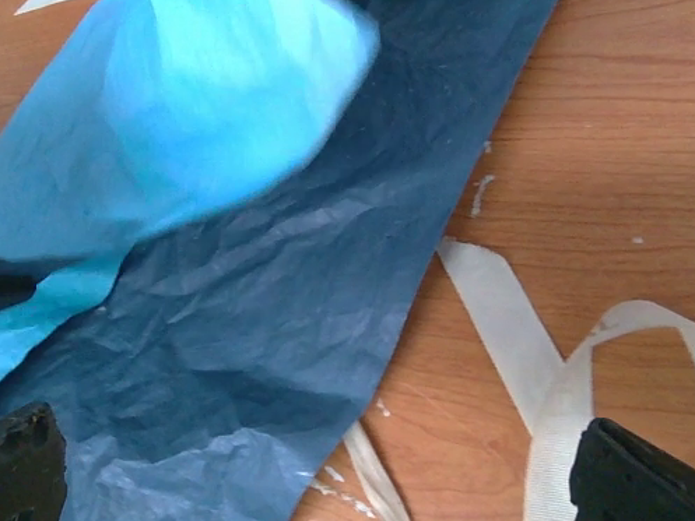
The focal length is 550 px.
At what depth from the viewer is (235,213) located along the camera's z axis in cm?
29.0

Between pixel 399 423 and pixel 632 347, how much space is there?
0.094 meters

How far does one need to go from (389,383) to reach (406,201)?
0.081m

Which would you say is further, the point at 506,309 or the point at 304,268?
the point at 304,268

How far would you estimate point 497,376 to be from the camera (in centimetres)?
22.3

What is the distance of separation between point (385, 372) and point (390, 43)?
164mm

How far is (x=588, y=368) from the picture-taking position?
0.210m

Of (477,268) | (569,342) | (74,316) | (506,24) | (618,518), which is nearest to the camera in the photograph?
(618,518)

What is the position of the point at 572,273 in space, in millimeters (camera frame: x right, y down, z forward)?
(89, 5, 223)

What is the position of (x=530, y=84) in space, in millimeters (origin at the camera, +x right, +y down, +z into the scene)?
(83, -80, 251)

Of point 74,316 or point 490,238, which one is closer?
point 490,238

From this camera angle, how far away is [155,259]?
0.306 meters

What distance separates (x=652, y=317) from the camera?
0.208 m

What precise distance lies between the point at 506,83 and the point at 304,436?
181mm

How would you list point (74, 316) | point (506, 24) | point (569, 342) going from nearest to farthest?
point (569, 342) → point (506, 24) → point (74, 316)

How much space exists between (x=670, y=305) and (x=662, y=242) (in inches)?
0.96

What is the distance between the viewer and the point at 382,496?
22.5cm

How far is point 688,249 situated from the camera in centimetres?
21.0

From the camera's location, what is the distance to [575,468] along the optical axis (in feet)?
0.311

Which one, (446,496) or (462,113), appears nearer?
(446,496)

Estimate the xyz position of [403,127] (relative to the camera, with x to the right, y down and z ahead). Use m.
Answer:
(0.026, -0.063, 0.262)

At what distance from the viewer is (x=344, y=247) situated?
0.850 feet
